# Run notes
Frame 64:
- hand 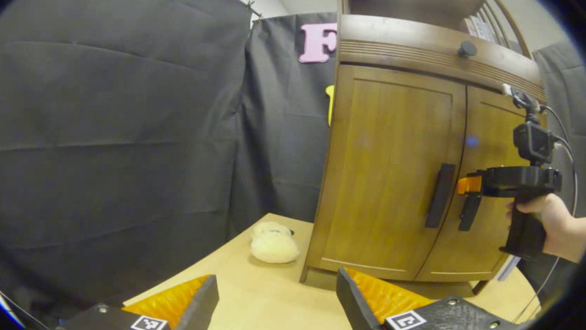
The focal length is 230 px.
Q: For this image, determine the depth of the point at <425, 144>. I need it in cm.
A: About 37.0 cm.
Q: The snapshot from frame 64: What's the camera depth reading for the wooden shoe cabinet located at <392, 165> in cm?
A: About 39.4 cm.
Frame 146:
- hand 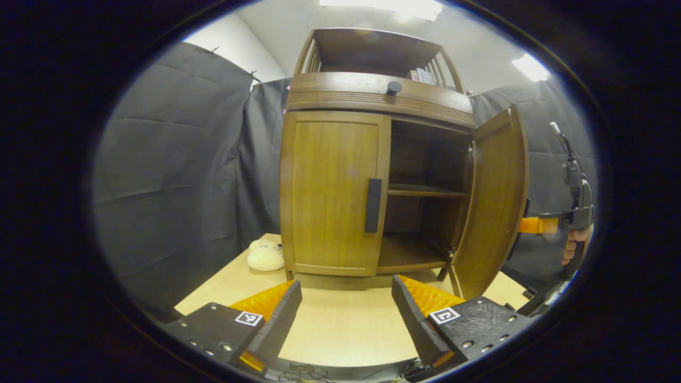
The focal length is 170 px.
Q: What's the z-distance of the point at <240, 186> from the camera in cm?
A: About 96.5 cm.
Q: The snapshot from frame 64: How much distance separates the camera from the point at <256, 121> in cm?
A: About 113.8 cm.
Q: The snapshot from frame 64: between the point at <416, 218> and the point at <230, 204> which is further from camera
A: The point at <230, 204>.
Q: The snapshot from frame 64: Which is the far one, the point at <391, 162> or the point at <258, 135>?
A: The point at <258, 135>.
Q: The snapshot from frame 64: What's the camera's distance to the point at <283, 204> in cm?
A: About 117.6 cm.
